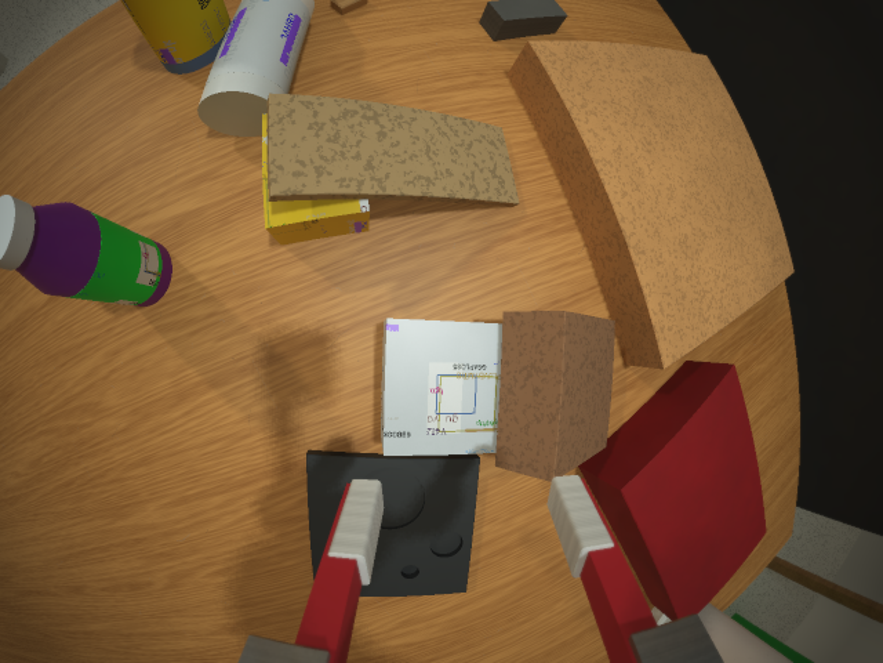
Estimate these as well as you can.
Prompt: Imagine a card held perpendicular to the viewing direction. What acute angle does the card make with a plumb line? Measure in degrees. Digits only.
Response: 79

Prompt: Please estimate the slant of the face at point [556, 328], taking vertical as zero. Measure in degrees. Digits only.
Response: 35

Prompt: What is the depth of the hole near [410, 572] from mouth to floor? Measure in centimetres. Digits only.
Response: 0.7

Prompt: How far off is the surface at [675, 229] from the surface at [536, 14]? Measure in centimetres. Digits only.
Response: 21.6

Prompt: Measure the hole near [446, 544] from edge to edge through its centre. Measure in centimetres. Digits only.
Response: 2.4

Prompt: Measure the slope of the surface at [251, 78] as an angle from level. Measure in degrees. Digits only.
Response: 26

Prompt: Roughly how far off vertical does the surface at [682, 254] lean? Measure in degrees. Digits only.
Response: 90

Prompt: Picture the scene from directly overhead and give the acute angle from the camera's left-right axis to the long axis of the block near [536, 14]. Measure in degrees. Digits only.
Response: 28

